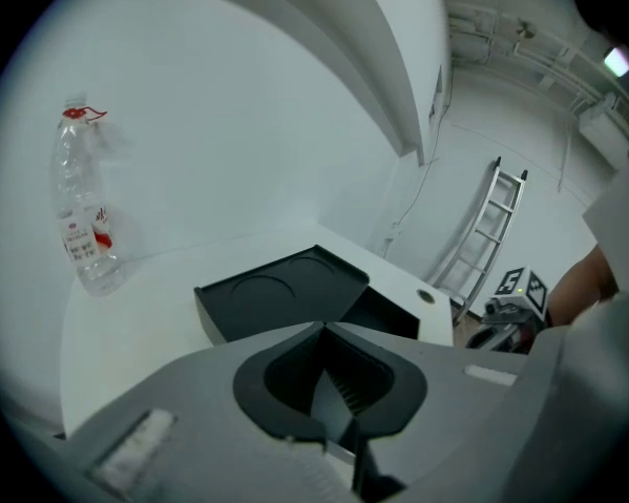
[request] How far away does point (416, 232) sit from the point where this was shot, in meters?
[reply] 1.750 meters
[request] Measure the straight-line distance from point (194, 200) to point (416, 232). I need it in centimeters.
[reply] 211.3 centimeters
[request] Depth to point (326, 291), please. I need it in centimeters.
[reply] 23.4 centimeters
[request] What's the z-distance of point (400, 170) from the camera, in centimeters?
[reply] 121.0 centimeters
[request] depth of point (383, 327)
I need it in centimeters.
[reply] 27.7 centimeters
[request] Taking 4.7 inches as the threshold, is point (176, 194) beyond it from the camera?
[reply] Yes
